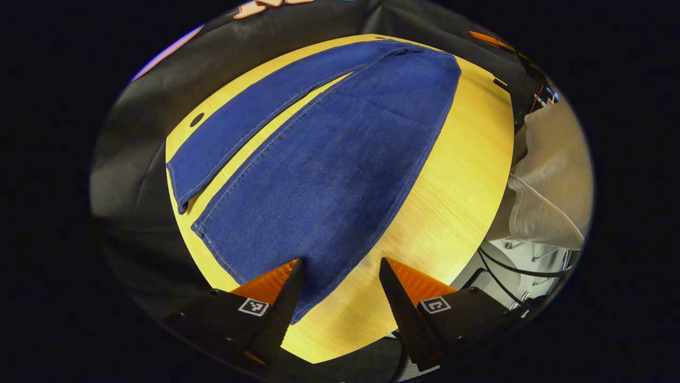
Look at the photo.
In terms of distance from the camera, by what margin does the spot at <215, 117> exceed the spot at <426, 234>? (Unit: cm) 10.0 centimetres
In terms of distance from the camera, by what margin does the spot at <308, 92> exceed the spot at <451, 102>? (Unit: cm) 4.5 centimetres
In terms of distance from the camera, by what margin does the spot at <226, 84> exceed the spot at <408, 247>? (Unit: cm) 16.4 centimetres
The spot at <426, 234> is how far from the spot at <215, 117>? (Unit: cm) 41.2 centimetres
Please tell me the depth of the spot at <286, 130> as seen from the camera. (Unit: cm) 20.1 centimetres
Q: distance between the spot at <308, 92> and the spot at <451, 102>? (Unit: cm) 23.1 centimetres
